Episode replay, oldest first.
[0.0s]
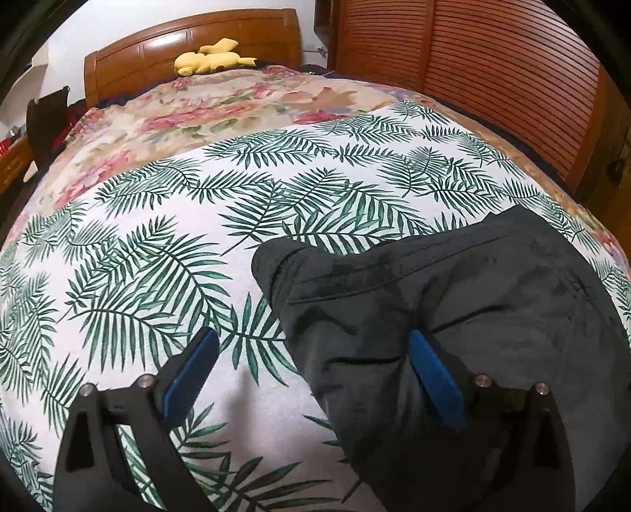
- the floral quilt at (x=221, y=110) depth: 55.3 centimetres
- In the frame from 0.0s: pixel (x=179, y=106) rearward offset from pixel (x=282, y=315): 51.1 centimetres
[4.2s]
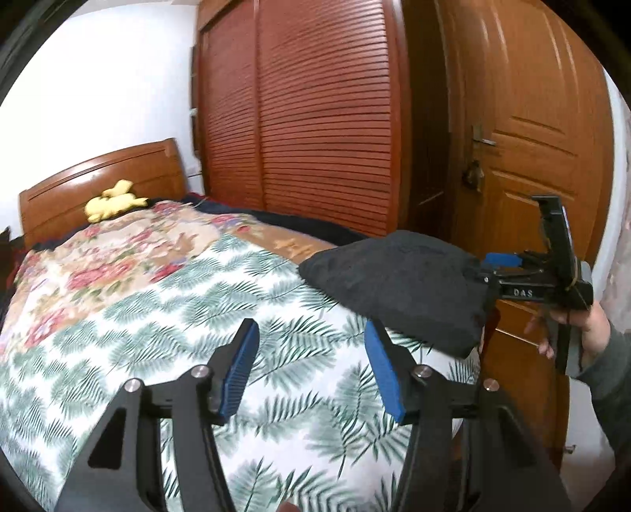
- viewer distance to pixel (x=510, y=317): 97.3 centimetres
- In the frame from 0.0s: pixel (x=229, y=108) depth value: 56.0 centimetres
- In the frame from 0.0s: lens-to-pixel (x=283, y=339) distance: 15.3 centimetres
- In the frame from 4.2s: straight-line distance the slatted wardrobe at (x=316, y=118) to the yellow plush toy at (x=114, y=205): 140.4 centimetres
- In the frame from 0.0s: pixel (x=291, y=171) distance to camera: 29.4 centimetres
